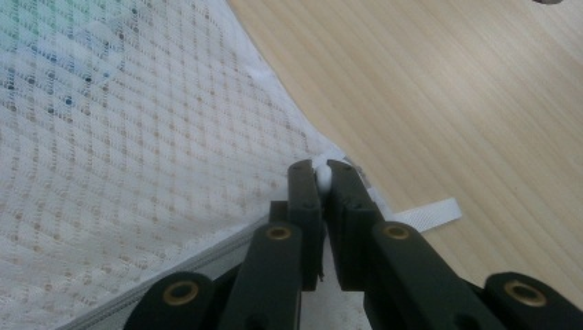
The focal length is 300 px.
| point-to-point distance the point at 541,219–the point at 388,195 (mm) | 80 |
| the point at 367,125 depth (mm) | 152 |
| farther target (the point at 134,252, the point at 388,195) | point at 388,195 |
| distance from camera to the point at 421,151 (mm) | 151 |
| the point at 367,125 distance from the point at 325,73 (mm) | 36 |
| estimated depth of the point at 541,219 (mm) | 147 |
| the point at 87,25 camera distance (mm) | 131 |
